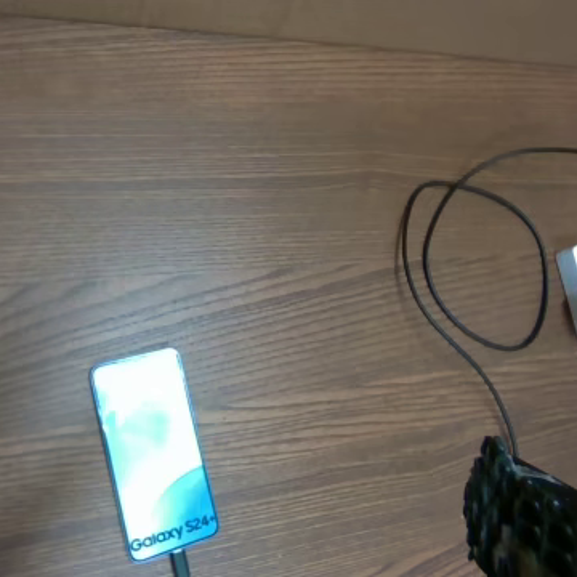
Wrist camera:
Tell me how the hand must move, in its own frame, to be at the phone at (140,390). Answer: 7.4 cm to the left, 19.4 cm down, 28.2 cm forward
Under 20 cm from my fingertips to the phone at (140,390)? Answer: no
